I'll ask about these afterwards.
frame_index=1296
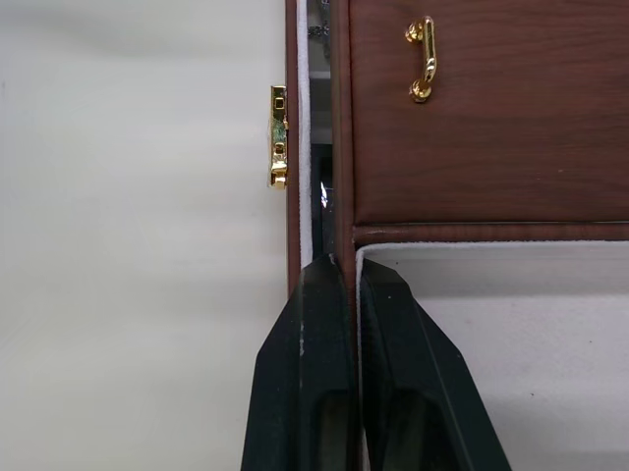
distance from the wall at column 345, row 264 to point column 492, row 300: 0.05m
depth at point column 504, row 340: 0.11m
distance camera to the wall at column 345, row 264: 0.08m
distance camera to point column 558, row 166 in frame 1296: 0.09m
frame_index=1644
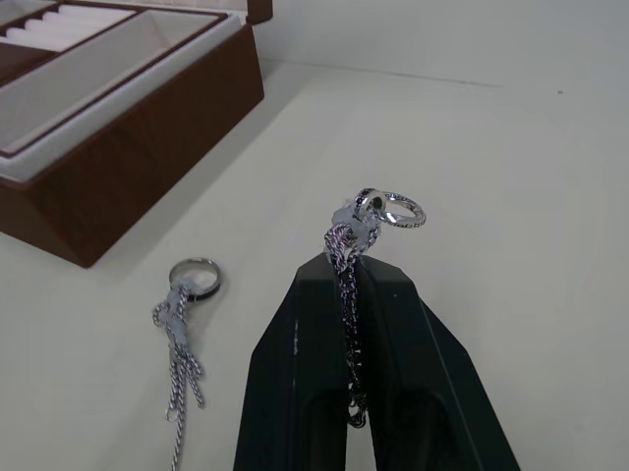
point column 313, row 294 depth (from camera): 0.07m
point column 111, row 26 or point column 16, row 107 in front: Point column 16, row 107
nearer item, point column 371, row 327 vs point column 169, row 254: Point column 371, row 327
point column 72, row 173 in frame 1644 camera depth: 0.17m
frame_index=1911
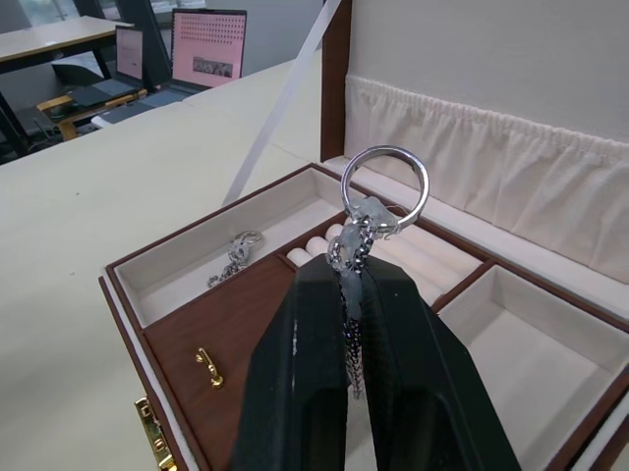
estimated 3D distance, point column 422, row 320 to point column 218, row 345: 0.11m
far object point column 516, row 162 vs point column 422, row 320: Point column 516, row 162
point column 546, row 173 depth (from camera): 0.19m
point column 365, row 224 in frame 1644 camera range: 0.09m
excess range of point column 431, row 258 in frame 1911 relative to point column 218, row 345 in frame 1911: 0.03m
